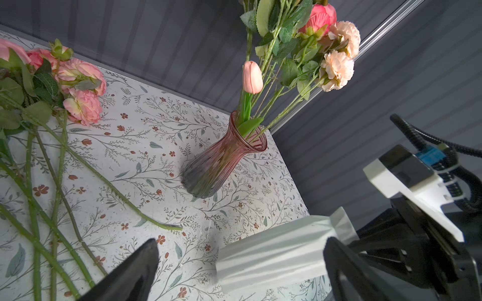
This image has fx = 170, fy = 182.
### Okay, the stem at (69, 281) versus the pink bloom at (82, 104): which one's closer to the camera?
stem

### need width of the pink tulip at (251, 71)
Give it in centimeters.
3.0

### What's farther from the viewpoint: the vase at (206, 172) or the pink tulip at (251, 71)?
vase

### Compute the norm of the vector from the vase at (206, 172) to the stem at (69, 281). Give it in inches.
9.6

